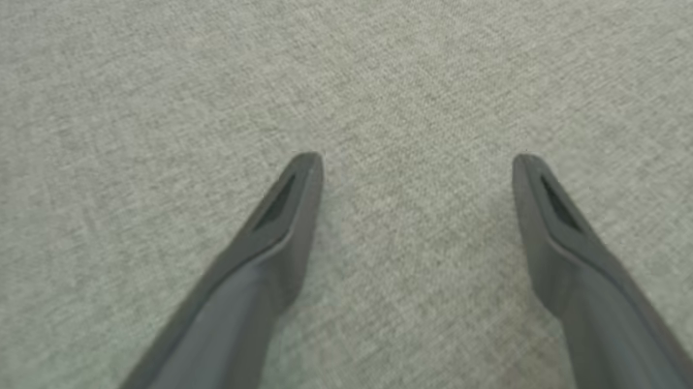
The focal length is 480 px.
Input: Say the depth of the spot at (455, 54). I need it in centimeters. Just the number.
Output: 13.5
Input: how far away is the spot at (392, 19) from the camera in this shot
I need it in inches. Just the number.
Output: 5.8
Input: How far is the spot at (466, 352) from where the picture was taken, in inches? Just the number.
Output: 3.4
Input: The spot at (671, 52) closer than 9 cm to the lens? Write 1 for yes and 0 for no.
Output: 0
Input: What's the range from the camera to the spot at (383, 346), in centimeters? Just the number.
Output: 8.9
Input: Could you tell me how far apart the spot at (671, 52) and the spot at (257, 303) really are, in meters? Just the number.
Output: 0.141
